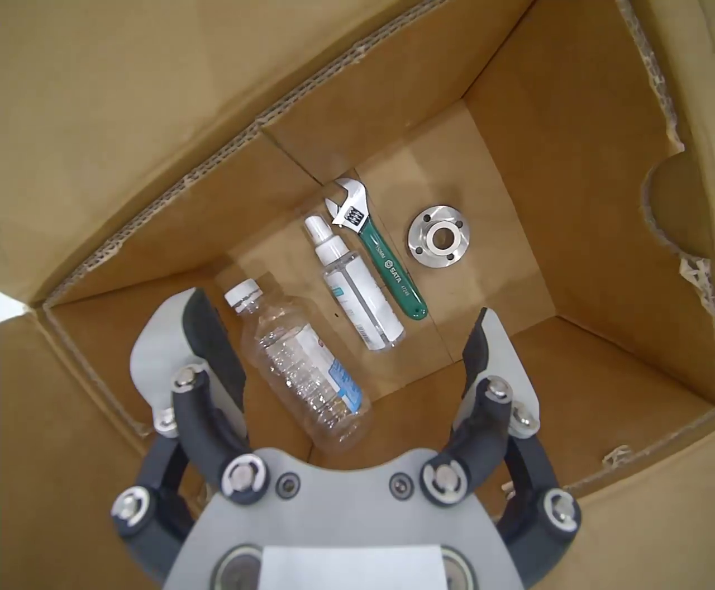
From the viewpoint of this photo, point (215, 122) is 0.096 m away.
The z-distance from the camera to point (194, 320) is 0.093 m.
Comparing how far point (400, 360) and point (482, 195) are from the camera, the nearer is point (482, 195).
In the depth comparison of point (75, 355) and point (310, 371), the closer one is point (75, 355).
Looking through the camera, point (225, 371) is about 0.097 m away.
